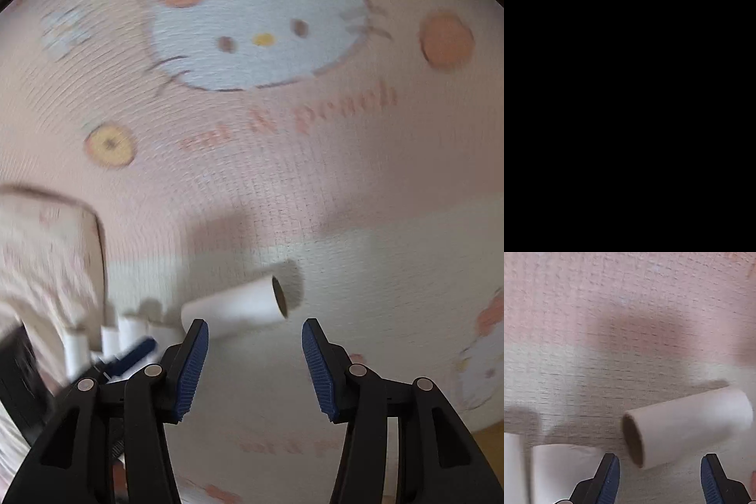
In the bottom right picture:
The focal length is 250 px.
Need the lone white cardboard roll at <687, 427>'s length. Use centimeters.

10.6 cm

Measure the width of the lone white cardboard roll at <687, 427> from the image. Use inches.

1.6 in

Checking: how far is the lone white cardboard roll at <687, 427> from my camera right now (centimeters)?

16.5 cm

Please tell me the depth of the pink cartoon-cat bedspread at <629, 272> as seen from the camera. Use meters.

0.188 m

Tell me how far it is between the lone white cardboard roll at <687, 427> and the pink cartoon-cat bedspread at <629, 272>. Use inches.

5.4 in

